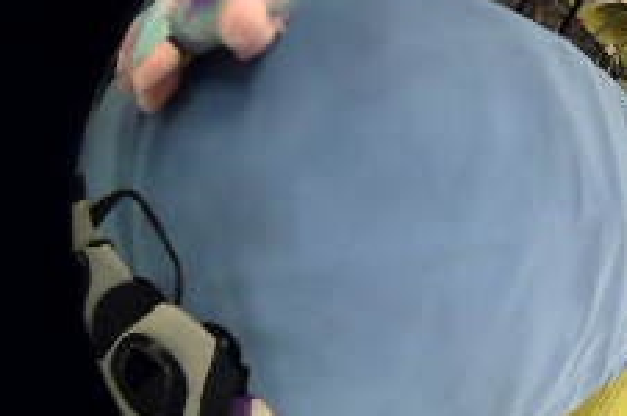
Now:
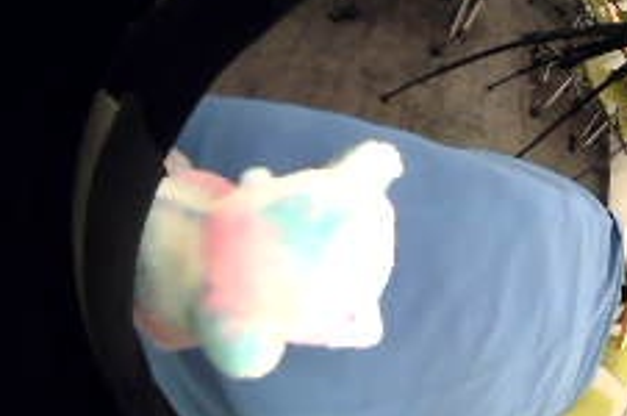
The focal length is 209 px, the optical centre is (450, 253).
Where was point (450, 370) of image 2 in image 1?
[427, 188]
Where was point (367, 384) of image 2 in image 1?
[276, 182]
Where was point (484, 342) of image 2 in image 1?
[482, 154]
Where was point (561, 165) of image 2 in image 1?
hidden
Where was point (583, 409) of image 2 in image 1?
out of view
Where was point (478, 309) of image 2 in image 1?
[456, 93]
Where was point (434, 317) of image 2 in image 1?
[381, 85]
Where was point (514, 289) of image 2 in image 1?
[510, 90]
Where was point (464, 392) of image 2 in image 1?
[467, 251]
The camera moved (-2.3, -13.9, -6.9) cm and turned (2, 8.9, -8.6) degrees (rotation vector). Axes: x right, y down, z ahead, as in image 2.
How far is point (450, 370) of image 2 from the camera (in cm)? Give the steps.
Match in image 1: (427, 188)
Lens distortion: too large to triangulate
Depth ≈ 17.4 cm
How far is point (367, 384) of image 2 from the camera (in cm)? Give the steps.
Match in image 1: (276, 182)
Lens distortion: too large to triangulate
Depth ≈ 13.2 cm
